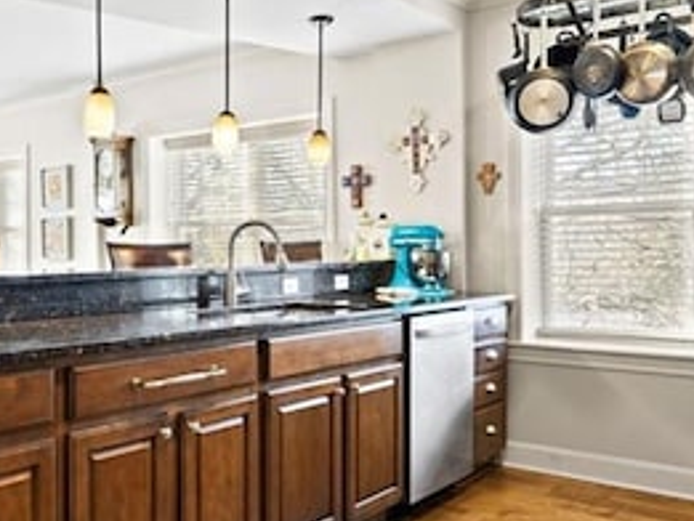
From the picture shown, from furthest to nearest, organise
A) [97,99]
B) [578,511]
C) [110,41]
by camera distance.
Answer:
[110,41] > [578,511] > [97,99]

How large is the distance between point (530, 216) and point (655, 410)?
3.66 feet

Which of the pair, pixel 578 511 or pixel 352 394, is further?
pixel 578 511

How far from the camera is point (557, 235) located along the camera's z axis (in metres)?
4.28

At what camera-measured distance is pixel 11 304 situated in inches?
95.4

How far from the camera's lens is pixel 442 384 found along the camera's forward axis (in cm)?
363

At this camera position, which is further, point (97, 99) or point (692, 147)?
point (692, 147)

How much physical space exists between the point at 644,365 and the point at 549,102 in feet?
4.79

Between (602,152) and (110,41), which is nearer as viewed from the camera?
(602,152)

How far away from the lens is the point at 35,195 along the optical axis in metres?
6.67

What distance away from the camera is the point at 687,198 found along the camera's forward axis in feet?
12.9

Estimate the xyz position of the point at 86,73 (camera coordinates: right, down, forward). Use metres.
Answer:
(-2.06, -1.48, 5.93)

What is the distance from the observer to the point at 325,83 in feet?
16.2

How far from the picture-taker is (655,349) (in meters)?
3.98

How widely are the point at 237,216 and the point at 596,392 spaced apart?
2684mm

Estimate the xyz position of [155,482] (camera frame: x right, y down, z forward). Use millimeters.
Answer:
(-539, 618, 2133)

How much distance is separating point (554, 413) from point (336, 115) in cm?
213

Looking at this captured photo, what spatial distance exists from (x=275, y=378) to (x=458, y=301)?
1.44 m

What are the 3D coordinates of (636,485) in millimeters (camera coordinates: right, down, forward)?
(1343, 1068, 3987)

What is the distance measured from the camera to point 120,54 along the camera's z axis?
5.38m

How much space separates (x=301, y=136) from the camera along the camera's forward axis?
5.26 m

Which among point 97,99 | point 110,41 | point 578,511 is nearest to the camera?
point 97,99

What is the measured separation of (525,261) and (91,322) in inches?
100
